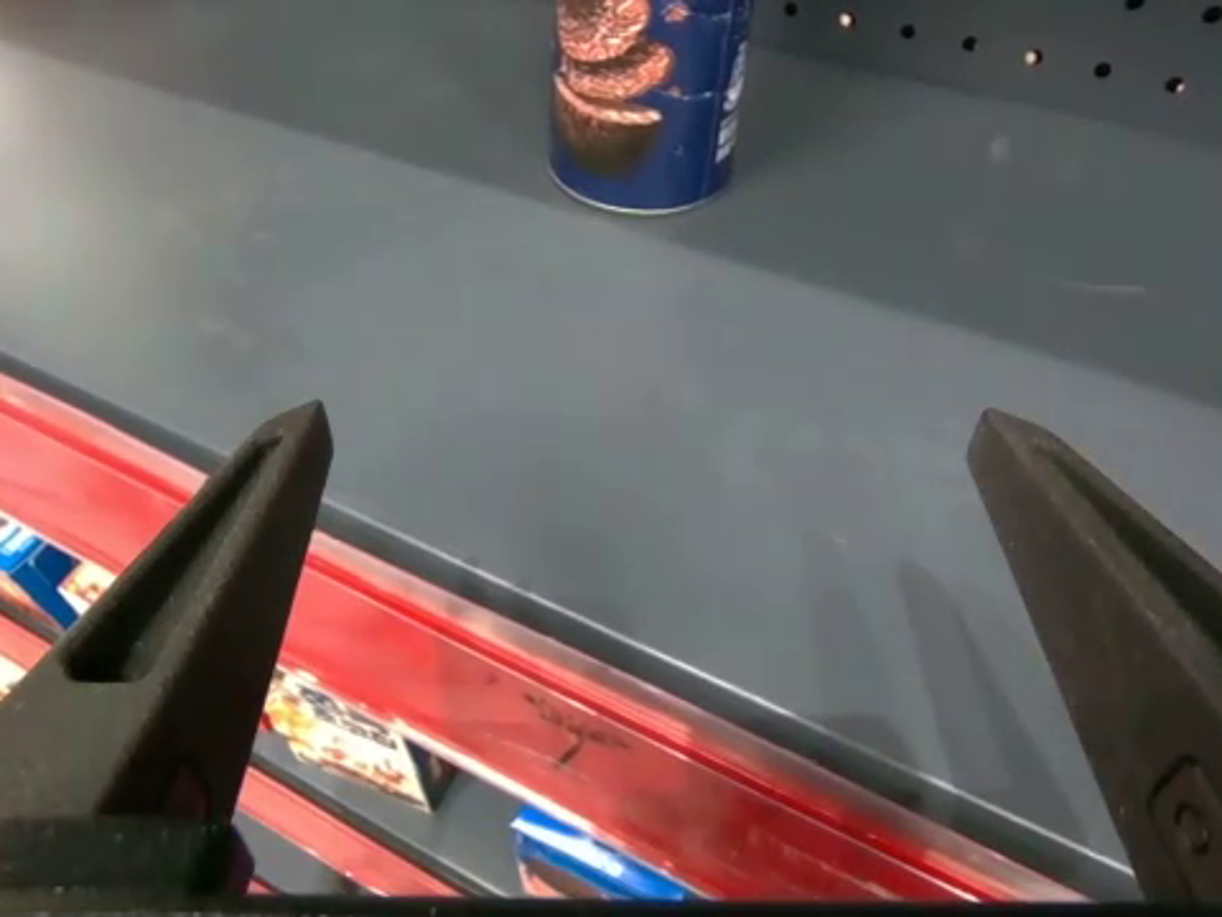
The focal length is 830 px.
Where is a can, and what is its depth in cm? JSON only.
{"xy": [647, 52], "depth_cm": 23.8}
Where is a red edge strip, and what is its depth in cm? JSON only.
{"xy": [596, 747], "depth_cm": 17.3}
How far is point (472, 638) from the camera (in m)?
0.183
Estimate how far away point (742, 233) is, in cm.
26.8
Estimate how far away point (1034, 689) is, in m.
0.176
